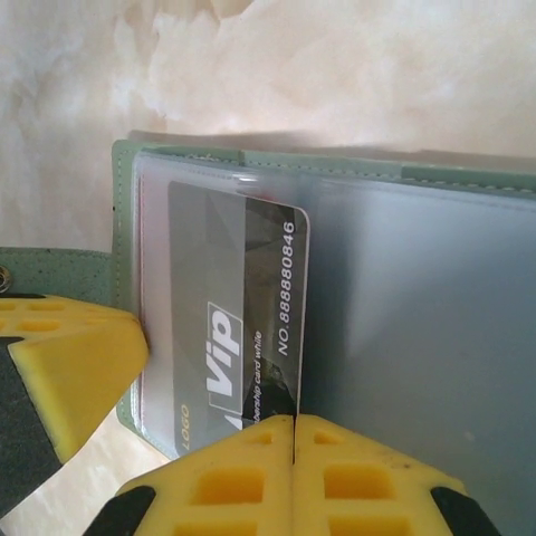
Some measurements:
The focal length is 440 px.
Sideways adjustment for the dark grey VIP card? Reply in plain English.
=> The lateral offset of the dark grey VIP card from the gripper fingertips is 1.3 cm to the left.
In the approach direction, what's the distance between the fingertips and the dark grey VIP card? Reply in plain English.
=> The gripper's remaining advance to be level with the dark grey VIP card is 2.8 cm.
